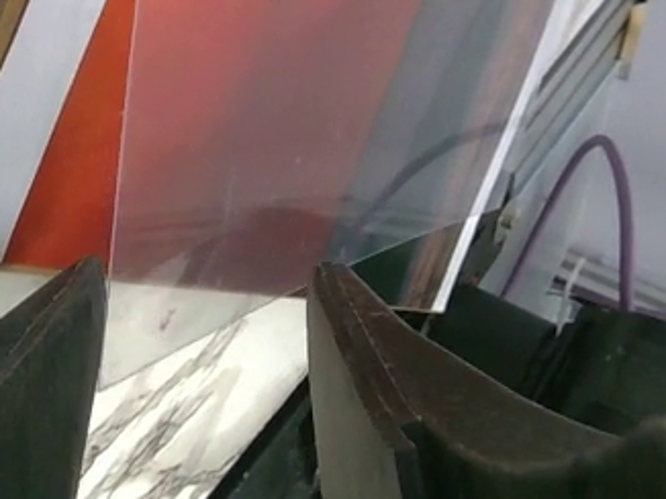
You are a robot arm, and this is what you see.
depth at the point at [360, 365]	3.8 inches
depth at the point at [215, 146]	8.0 inches
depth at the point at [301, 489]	15.3 inches
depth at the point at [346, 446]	4.3 inches
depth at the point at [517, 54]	14.6 inches
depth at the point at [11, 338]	4.0 inches
